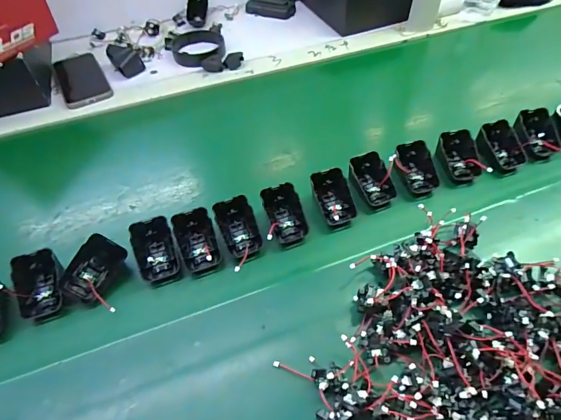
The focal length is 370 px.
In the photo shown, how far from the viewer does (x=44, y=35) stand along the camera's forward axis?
0.57 metres

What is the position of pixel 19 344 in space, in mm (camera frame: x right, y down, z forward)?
(-276, 142, 395)

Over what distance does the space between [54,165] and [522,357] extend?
0.73m

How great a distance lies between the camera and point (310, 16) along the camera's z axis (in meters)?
0.80

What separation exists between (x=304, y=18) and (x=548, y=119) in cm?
50.8

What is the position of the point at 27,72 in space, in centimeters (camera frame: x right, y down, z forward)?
(-37.7, -20.5, 55.8)

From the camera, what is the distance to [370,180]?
0.49 metres

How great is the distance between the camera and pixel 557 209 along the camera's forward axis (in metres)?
0.46

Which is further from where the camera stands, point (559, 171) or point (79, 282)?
point (559, 171)

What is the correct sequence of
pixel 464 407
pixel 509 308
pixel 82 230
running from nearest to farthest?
pixel 464 407 < pixel 509 308 < pixel 82 230

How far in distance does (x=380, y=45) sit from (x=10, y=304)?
2.344ft

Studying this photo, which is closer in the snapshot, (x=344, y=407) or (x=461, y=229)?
(x=344, y=407)

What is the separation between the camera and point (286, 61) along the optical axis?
687 mm

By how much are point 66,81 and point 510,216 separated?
829mm

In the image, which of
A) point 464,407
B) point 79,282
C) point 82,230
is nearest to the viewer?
point 464,407

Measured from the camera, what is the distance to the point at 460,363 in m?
0.32

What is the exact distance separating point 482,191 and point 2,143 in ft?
2.30

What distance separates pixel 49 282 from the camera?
41.5 centimetres

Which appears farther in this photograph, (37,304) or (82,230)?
(82,230)

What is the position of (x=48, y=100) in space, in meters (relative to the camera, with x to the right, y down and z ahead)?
(-0.380, -0.180, 0.614)

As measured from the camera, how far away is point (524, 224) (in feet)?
1.46

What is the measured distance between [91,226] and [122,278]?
0.326 ft

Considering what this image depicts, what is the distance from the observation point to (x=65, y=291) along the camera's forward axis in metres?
0.40
